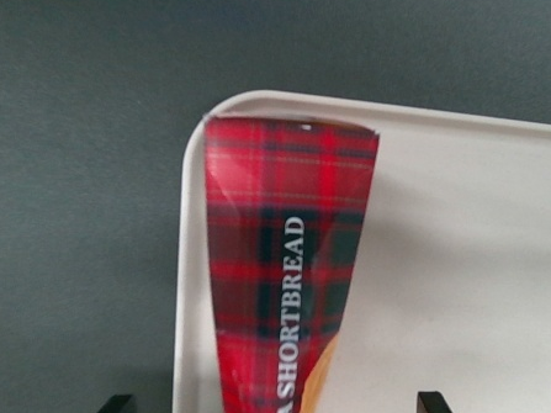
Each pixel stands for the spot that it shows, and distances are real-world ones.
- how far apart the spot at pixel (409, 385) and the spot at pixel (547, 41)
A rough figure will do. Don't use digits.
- Eighteen centimetres
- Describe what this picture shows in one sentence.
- A red tartan package labelled "SHORTBREAD" lies in the corner of a white tray on a dark grey surface.
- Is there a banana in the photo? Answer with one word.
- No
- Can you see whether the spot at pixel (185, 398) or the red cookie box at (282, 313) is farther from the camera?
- The spot at pixel (185, 398)
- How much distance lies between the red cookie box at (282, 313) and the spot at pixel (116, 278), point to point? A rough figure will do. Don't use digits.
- Twelve centimetres
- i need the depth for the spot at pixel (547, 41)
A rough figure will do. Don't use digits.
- Twenty-two centimetres
